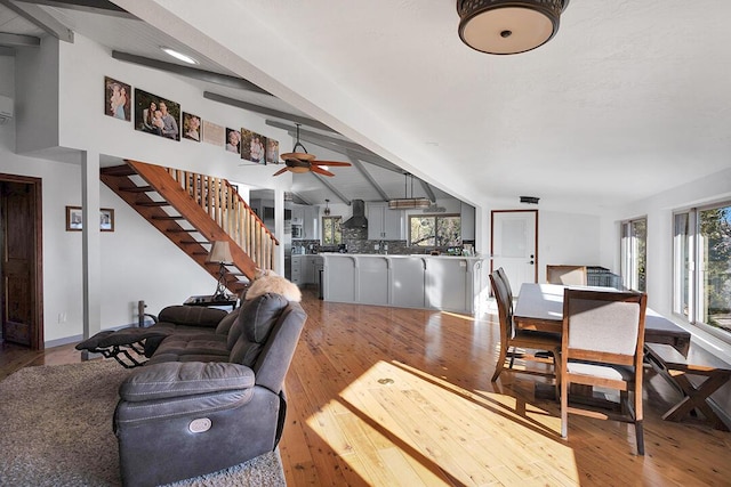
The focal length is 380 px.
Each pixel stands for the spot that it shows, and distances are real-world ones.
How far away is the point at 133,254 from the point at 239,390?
14.2 ft

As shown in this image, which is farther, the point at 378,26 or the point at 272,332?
the point at 272,332

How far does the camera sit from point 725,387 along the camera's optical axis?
2699 millimetres

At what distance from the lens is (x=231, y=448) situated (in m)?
2.12

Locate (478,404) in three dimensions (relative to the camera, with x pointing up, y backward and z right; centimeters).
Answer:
(-127, -299, 89)

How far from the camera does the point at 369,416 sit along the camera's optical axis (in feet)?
9.11

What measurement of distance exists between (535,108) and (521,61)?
23.7 inches

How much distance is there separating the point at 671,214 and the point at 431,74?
390cm

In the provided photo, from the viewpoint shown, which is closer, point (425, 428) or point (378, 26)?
point (378, 26)

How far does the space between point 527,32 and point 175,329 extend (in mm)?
3752

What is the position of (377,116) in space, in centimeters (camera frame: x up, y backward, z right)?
(92, -274, 9)

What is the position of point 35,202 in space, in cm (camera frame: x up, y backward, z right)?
(49, -451, -393)

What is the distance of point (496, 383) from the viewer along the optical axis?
11.2 ft

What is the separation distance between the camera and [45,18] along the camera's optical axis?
12.1ft

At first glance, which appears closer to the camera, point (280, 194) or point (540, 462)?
point (540, 462)

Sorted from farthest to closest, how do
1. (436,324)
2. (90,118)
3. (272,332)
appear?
(436,324) > (90,118) > (272,332)

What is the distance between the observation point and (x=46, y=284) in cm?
462

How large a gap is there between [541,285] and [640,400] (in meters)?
2.39

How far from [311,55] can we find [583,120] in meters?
1.67

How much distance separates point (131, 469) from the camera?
75.2 inches

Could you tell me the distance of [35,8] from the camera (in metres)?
3.56

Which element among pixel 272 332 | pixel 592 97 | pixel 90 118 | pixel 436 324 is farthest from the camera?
pixel 436 324

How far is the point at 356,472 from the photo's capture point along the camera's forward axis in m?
2.13
